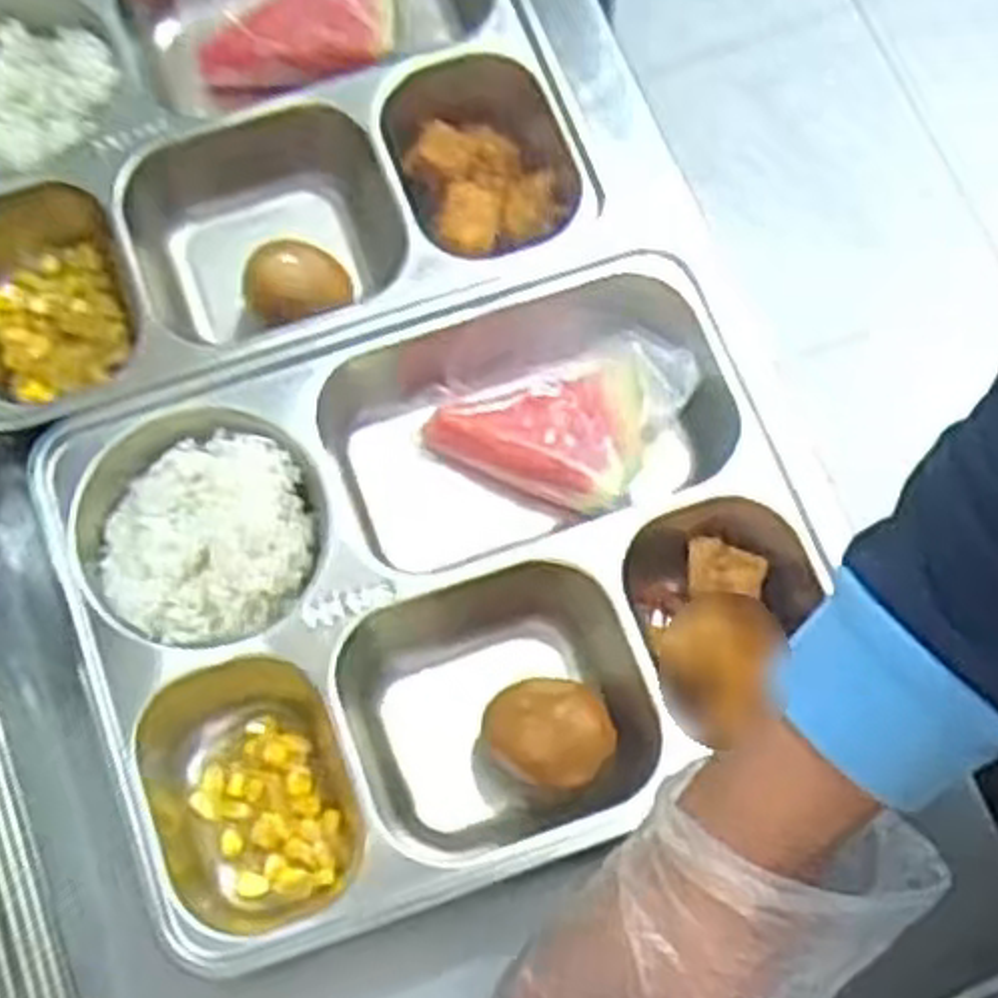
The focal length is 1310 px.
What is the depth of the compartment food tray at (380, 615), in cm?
51.9
